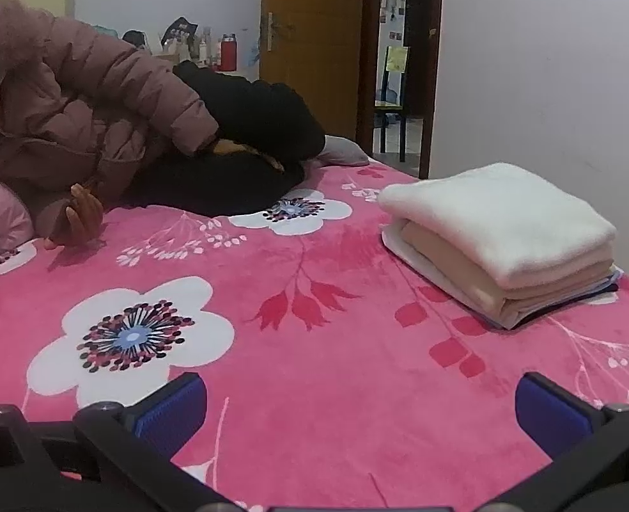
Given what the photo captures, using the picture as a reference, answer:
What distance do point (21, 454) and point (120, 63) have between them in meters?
0.904

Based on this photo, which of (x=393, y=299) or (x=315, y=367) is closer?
(x=315, y=367)

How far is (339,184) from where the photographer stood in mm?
1057

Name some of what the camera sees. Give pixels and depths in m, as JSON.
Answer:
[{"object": "brown puffer jacket", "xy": [57, 116], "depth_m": 0.752}, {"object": "pink flowered bedspread", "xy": [293, 340], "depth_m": 0.529}]

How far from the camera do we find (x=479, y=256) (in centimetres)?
53.2

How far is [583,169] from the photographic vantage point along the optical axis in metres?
1.388

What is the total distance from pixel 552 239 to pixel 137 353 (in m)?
0.508

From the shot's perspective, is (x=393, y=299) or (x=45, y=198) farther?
(x=45, y=198)

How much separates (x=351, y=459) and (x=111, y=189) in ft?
2.445

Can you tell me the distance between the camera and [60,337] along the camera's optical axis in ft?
1.702

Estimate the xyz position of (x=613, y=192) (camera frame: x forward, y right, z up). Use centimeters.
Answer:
(128.9, 93.4, 20.6)

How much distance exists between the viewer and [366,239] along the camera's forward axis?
0.770 m

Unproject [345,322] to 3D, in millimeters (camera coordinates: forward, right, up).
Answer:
(562, 36, -79)

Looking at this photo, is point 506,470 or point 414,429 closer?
point 506,470

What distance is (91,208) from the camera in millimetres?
675

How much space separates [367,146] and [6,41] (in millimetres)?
2467

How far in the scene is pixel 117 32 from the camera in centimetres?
215.4

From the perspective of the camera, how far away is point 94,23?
6.849 feet
